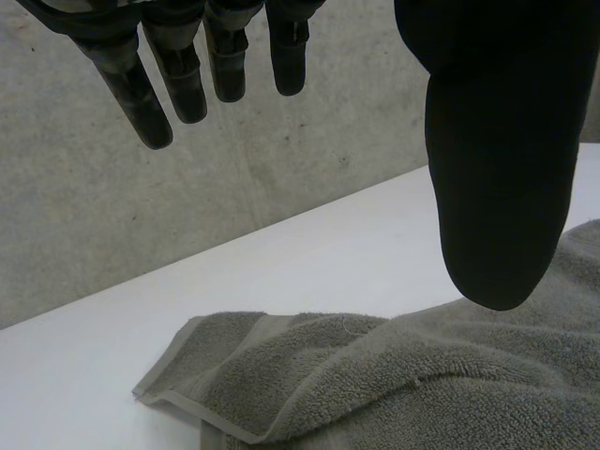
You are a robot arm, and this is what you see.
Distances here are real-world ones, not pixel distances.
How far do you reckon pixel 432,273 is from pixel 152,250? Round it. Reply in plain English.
In the real scene, pixel 432,273 and pixel 152,250 are separated by 18 inches, point to point.
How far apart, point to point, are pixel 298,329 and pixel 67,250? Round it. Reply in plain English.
The distance from pixel 298,329 to pixel 67,250 is 18 inches.
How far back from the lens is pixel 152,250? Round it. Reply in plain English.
From the lens, pixel 152,250 is about 25 inches away.
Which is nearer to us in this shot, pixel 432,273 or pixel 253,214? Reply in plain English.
The nearer to the camera, of pixel 432,273 and pixel 253,214, is pixel 432,273.
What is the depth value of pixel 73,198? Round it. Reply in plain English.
Pixel 73,198 sits 23 inches from the camera.
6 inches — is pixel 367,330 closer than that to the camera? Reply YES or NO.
NO
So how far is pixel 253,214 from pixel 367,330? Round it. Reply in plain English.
Pixel 367,330 lies at a distance from pixel 253,214 of about 17 inches.
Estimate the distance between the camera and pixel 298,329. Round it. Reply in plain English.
From the viewpoint of this photo, pixel 298,329 is 12 inches away.
